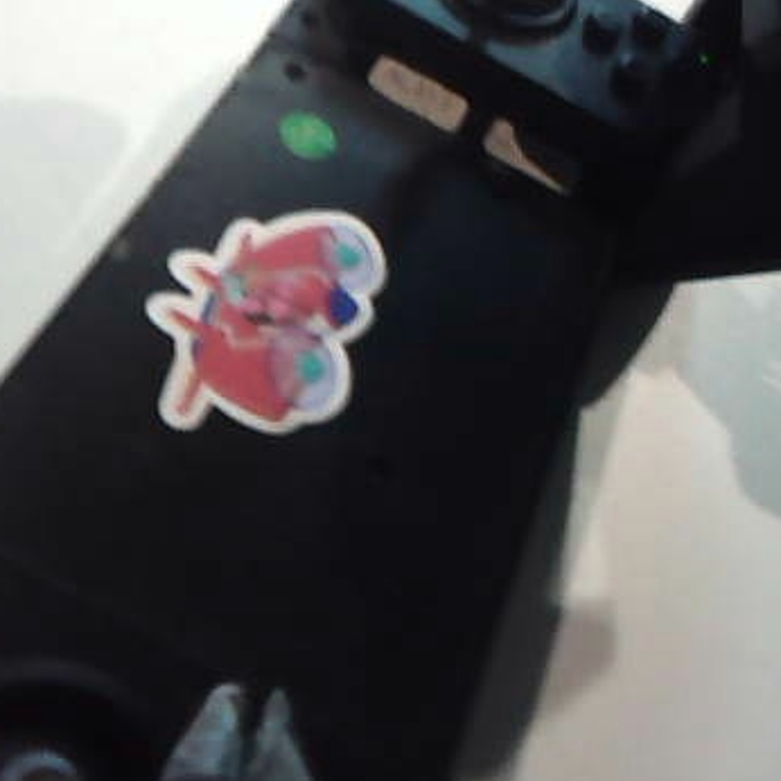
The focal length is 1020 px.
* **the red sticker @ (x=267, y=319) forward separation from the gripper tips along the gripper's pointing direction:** 7.7 cm
